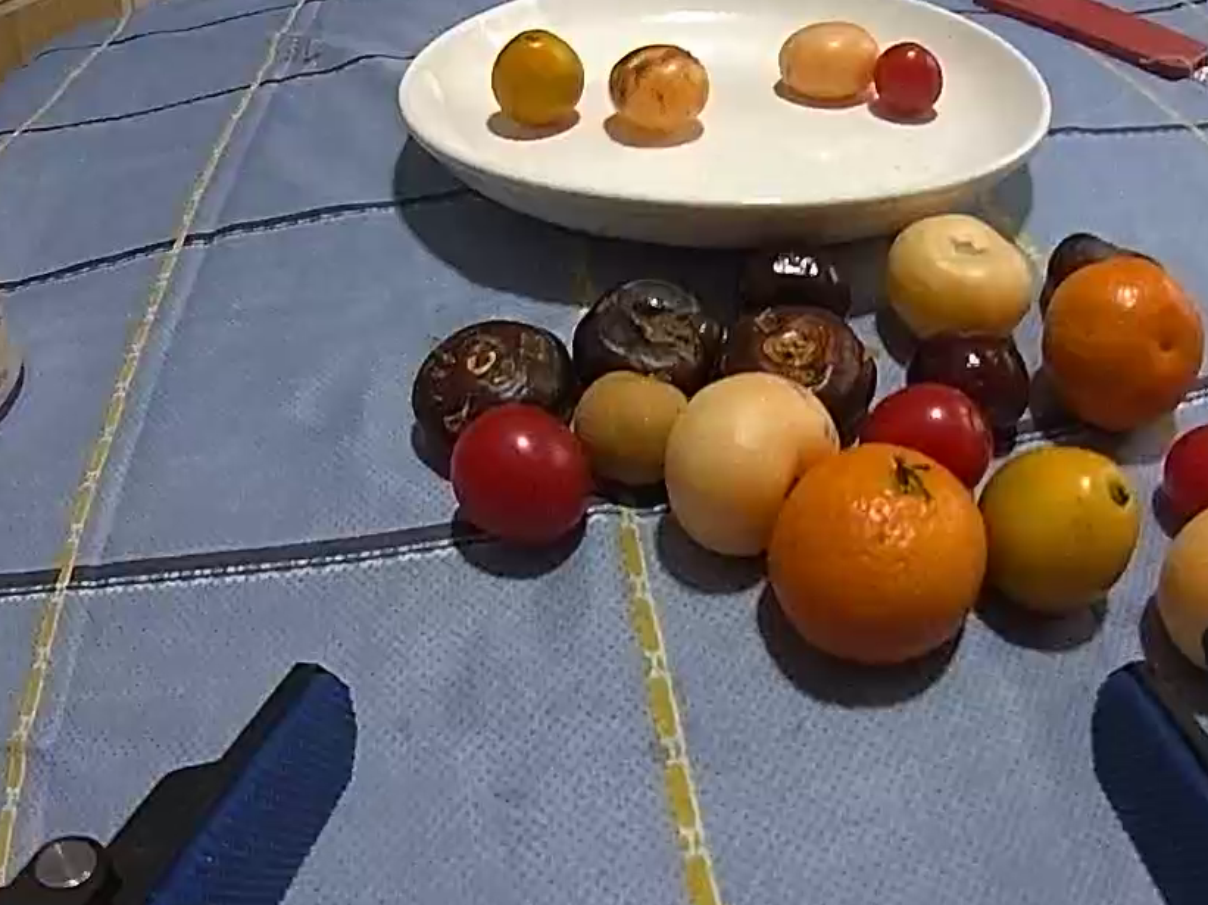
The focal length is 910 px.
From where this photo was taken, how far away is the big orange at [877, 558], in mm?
The camera is 168 mm from the big orange at [877, 558].
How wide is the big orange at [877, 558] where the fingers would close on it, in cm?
Close to 4.2 cm.
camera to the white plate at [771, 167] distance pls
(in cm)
Close to 32.9 cm.
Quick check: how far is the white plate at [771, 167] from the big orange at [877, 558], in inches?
Straight line: 7.9 in.
